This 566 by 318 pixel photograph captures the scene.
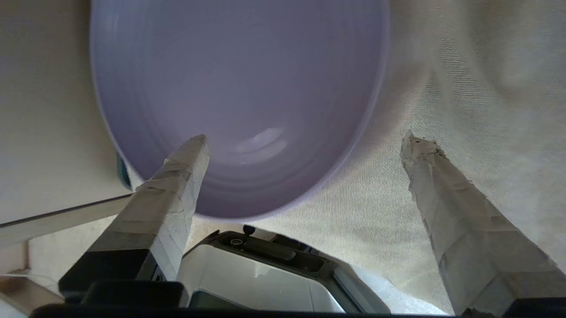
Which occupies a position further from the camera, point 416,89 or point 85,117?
point 85,117

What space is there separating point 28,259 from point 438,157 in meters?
1.836

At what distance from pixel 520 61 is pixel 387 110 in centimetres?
5.5

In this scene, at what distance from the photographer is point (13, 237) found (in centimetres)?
19.8

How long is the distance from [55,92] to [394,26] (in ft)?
0.768

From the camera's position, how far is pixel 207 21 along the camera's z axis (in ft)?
0.606

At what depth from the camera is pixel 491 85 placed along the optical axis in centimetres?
12.1

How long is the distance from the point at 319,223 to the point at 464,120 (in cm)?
9.2

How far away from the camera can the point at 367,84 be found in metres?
0.141

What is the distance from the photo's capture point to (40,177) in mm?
207

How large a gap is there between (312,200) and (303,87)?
0.065 metres

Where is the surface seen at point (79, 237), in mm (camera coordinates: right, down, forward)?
(-833, 315, 1153)

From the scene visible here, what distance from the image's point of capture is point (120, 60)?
0.668 feet

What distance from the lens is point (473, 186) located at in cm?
8.7

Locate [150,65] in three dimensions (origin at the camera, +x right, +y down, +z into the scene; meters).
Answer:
(-0.096, -0.069, 0.205)

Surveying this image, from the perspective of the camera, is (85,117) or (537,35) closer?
(537,35)

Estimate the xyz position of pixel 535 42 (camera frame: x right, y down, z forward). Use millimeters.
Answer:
(102, -48, 114)

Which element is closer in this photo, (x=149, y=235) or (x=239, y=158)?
(x=149, y=235)

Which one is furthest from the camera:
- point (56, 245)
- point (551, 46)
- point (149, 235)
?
point (56, 245)

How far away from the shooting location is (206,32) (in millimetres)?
186

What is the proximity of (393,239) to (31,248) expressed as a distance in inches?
69.12

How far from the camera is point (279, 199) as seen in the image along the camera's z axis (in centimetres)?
17.0

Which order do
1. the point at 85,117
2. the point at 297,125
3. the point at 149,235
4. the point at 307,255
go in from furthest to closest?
1. the point at 307,255
2. the point at 85,117
3. the point at 297,125
4. the point at 149,235
